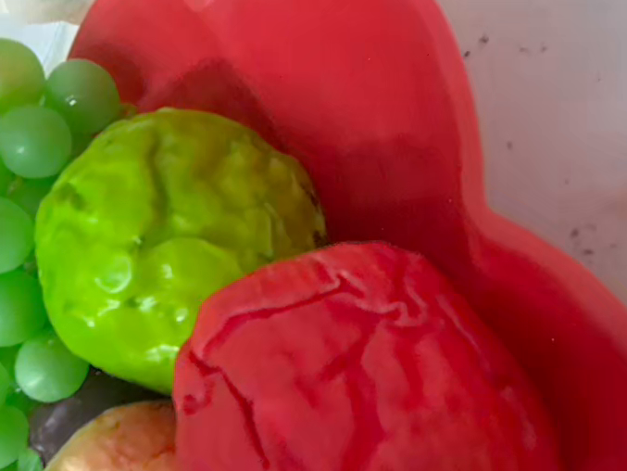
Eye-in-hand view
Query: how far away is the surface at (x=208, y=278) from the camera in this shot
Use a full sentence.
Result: From the viewpoint of this photo, the surface at (x=208, y=278) is 0.113 m away.
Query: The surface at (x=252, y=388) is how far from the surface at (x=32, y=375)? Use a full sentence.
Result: From the surface at (x=32, y=375) to the surface at (x=252, y=388) it is 0.076 m.
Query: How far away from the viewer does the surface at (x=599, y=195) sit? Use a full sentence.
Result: The surface at (x=599, y=195) is at a depth of 0.124 m.
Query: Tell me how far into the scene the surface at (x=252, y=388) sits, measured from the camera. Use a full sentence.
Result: The camera is separated from the surface at (x=252, y=388) by 0.085 m.
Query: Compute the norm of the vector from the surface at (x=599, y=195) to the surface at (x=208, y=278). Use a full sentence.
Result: The 3D distance between the surface at (x=599, y=195) and the surface at (x=208, y=278) comes to 0.079 m.
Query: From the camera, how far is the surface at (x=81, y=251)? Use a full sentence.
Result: The z-distance from the camera to the surface at (x=81, y=251) is 0.120 m.
